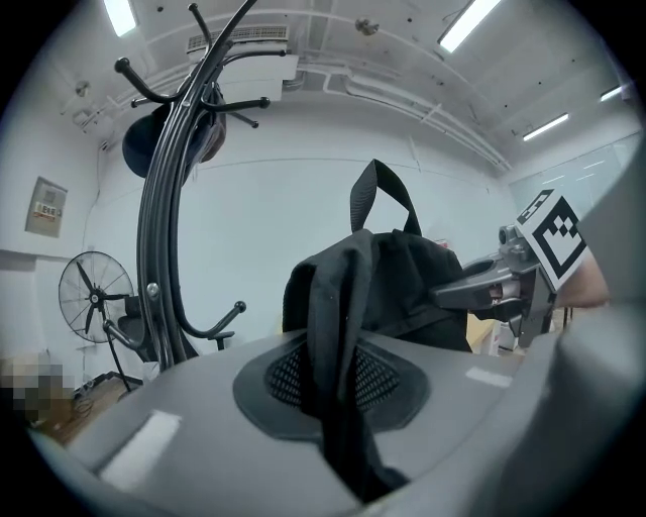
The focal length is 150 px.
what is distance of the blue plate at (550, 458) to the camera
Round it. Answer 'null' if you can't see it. null
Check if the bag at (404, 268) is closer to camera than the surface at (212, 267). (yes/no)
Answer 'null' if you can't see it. yes
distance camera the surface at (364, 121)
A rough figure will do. Approximately 1519 millimeters.
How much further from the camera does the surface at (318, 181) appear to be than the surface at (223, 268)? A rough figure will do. My estimate is 245 millimeters.
